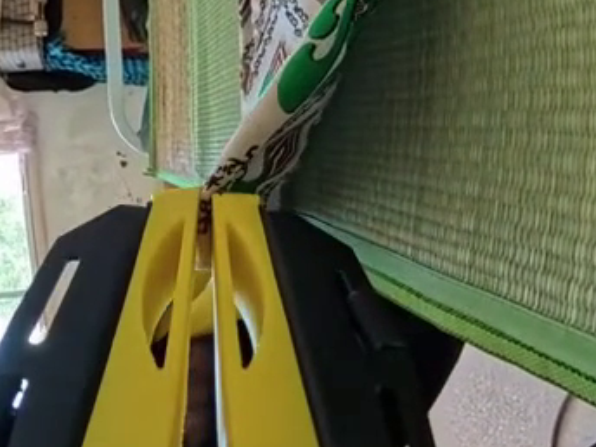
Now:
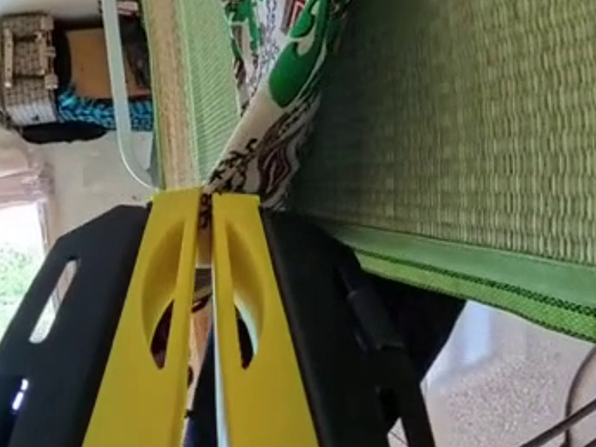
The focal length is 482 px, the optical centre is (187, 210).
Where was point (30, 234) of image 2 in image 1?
[11, 182]
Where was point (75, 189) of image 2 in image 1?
[58, 140]
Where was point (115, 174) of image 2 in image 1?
[102, 129]
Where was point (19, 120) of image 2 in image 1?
[5, 66]
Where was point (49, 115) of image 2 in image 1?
[36, 63]
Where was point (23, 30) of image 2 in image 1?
out of view
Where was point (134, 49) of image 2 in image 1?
out of view
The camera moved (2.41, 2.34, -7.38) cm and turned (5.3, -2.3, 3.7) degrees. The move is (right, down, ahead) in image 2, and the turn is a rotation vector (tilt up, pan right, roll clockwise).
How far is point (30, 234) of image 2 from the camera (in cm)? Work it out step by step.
Match in image 1: (11, 182)
Lens distortion: too large to triangulate
Depth by eye ≈ 350.2 cm
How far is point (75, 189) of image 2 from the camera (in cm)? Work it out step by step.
Match in image 1: (58, 140)
Lens distortion: small
Without the rotation = (58, 140) rotated by (-5.3, 2.3, -3.7) degrees = (77, 193)
Parallax in y = 193 - 189 = 4 px, too small to triangulate
Depth by eye ≈ 341.7 cm
